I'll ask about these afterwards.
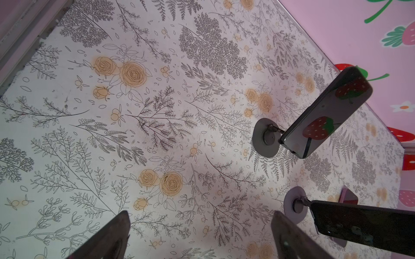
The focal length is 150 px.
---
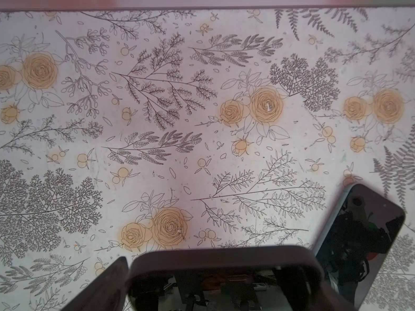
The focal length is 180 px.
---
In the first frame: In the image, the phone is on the right.
